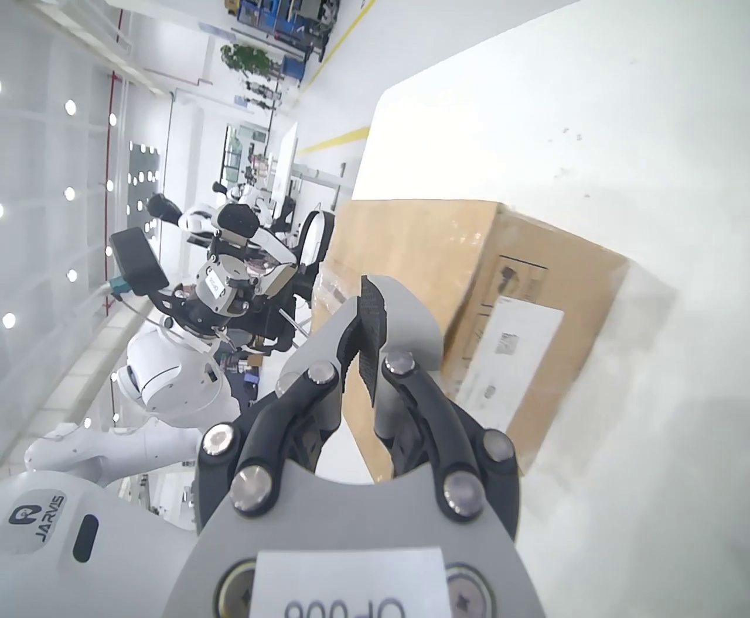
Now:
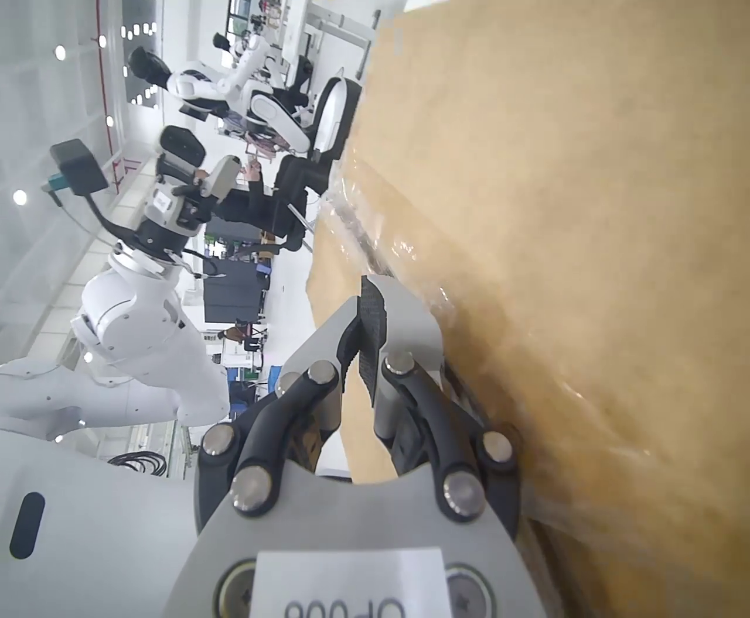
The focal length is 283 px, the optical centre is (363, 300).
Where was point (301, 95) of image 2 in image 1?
[286, 224]
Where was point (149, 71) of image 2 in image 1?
[163, 212]
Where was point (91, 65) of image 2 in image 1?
[96, 204]
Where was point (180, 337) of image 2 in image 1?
[214, 392]
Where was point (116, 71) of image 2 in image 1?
[120, 210]
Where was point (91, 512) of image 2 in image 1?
[136, 537]
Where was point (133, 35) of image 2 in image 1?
[138, 181]
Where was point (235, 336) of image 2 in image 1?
hidden
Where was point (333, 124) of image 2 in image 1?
[315, 244]
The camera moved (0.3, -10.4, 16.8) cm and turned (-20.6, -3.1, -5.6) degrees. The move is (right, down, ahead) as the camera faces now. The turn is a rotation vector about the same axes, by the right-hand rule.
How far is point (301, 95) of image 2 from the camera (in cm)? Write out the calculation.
In image 1: (286, 224)
Lens distortion: too large to triangulate
Estimated depth ≈ 332.1 cm
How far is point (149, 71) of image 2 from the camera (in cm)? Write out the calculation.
In image 1: (163, 212)
Lens distortion: too large to triangulate
Estimated depth ≈ 154.9 cm
